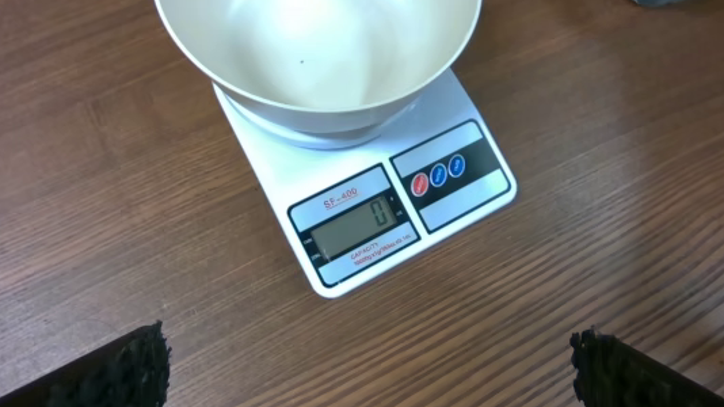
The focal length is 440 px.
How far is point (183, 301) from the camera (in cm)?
26.7
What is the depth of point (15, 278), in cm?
26.0
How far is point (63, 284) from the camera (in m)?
0.262
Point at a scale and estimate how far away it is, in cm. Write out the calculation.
Position in the image: (378, 189)
Edge pixels: (268, 197), (466, 93)
Apparent size = sqrt((466 - 268)^2 + (197 - 93)^2) = 224 px
True size ≈ 15.0 cm
Depth = focal length * true size / apparent size = 440 * 15.0 / 224 = 29.5 cm
